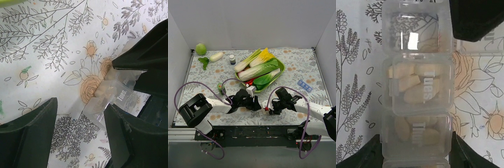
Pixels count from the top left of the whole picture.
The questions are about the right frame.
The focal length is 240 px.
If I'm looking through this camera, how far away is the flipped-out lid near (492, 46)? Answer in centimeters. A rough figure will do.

Roughly 16 centimeters.

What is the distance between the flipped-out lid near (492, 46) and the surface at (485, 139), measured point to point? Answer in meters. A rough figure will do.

Roughly 0.06 meters.

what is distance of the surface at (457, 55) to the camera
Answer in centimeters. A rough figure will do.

Roughly 15 centimeters.

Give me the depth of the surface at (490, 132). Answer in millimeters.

Roughly 160 millimeters.

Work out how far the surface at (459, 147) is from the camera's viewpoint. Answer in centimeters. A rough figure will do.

Roughly 11 centimeters.

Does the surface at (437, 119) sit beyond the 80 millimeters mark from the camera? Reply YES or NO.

YES.

